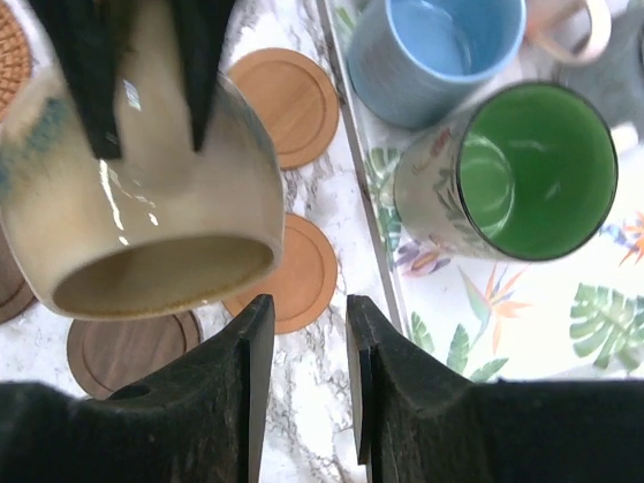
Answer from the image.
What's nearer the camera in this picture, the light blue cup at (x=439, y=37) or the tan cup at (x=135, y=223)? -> The tan cup
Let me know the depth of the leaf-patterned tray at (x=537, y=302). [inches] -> ~14.7 inches
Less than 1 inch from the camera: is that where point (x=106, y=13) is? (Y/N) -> N
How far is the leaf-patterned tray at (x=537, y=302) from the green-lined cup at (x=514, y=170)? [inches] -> ~4.5 inches
